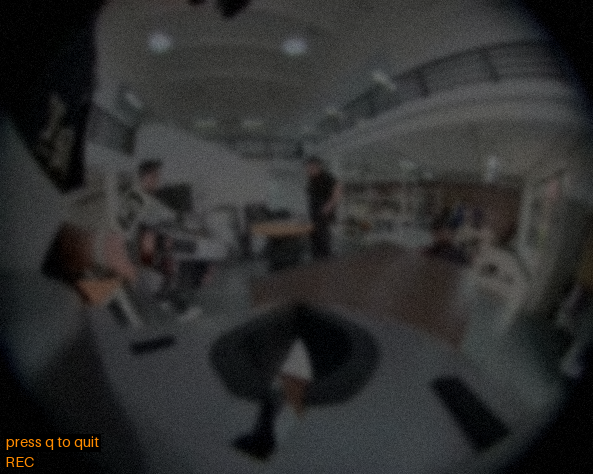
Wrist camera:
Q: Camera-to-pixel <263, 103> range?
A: The camera is 4.30 metres from pixel <263, 103>.
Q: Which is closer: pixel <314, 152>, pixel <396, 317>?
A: Should be pixel <396, 317>.
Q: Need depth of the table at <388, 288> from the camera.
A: Estimated at 0.58 metres.
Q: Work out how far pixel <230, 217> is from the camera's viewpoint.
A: 2.38 metres, roughly.
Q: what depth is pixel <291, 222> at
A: 2.28 metres or so.
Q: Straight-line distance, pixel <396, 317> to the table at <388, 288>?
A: About 0.19 metres apart.
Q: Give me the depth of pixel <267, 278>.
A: The camera is 0.72 metres from pixel <267, 278>.
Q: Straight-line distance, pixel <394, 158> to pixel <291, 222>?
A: My estimate is 4.12 metres.
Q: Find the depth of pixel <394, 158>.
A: Its depth is about 3.75 metres.
